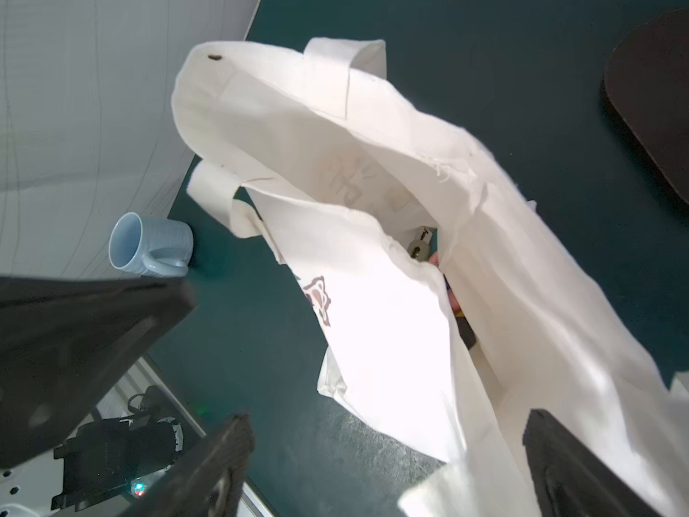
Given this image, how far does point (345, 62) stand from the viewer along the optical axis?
15.5 cm

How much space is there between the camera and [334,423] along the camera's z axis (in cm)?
40.7

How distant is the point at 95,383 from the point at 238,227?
8.3 centimetres

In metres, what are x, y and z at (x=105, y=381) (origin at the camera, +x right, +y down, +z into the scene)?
(-0.101, 0.049, 0.147)

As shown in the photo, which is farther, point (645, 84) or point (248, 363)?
point (248, 363)

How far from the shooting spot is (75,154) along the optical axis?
1.835 ft

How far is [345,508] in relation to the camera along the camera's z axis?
1.246 ft

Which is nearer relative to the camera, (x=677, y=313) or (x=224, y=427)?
(x=224, y=427)

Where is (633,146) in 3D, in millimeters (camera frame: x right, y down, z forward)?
(300, -109, 294)

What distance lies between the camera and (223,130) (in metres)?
0.181

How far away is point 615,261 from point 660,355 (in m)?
0.087

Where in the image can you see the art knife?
[420, 249]

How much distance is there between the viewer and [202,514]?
0.086m

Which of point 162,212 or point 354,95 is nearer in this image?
point 354,95

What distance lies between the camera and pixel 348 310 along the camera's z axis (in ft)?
0.576

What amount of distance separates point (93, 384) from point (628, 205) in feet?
1.403

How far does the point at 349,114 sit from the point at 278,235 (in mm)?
69

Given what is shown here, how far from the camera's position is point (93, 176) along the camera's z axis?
586 mm
